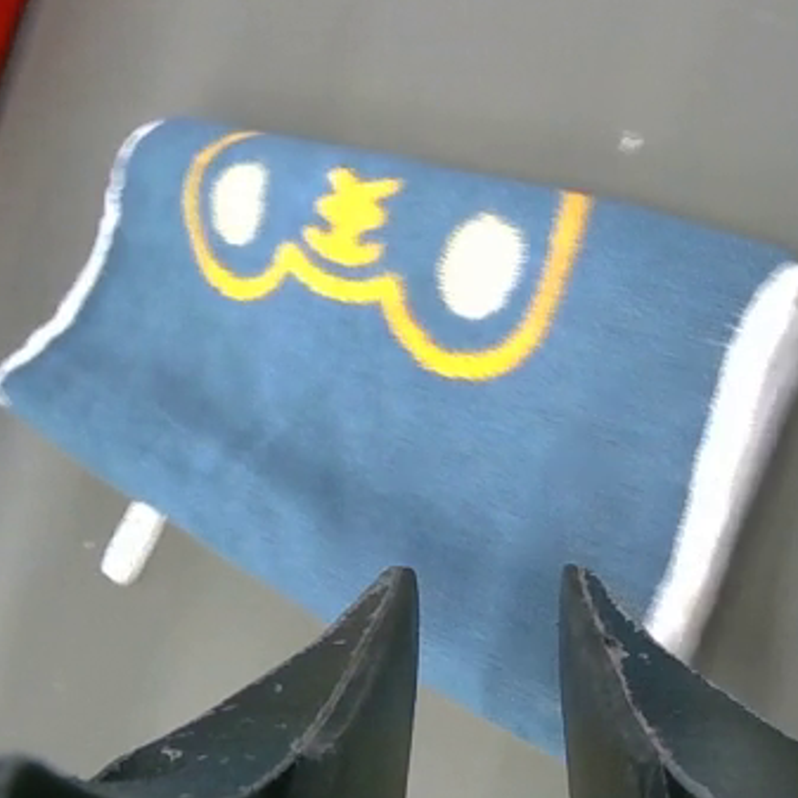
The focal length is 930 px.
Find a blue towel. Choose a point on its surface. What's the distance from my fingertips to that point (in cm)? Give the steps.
Where the fingertips would meet: at (488, 586), depth: about 14.9 cm
Blue towel: at (351, 358), depth: about 26.0 cm
Forward = object depth - fingertip depth = 26.0 - 14.9 = 11.1 cm
Right of the fingertips: about -4.1 cm
Down from the fingertips: about -4.9 cm
Straight-line distance = sqrt(forward^2 + right^2 + down^2) = sqrt(11.1^2 + (-4.1)^2 + (-4.9)^2) = 12.8 cm
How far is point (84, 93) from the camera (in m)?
0.41
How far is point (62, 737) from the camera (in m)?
0.33
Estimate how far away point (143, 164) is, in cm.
32.7
